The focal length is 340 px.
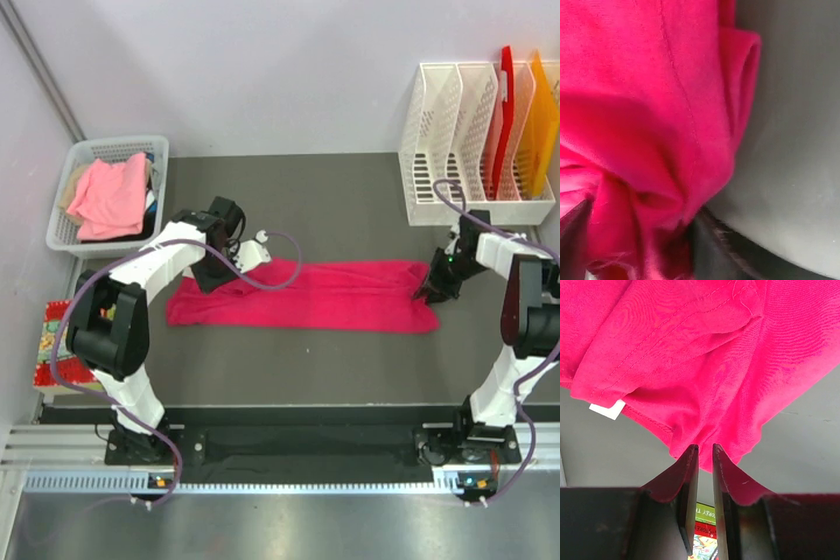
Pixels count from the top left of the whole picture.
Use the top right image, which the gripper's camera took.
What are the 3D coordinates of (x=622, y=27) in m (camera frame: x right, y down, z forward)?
(-0.021, -0.030, 0.091)

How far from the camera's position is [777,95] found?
0.328 feet

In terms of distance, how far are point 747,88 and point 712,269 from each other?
0.053m

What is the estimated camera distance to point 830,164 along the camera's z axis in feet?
0.361

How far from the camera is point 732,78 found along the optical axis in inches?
3.62

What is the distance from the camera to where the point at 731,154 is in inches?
4.21

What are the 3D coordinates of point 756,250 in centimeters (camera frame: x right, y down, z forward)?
(1.5, 3.0, 9.4)

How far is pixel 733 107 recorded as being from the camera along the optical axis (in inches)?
3.84

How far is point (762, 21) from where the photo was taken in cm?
8.8

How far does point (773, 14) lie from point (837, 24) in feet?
0.047

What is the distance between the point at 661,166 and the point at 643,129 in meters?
0.014

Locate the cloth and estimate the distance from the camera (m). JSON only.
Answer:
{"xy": [649, 235], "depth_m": 0.119}

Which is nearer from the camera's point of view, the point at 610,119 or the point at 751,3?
the point at 751,3

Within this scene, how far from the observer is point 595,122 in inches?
4.25

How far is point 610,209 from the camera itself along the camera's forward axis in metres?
0.118

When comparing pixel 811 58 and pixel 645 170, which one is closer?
pixel 811 58

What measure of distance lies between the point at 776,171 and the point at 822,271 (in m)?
0.059

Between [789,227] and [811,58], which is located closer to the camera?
[811,58]
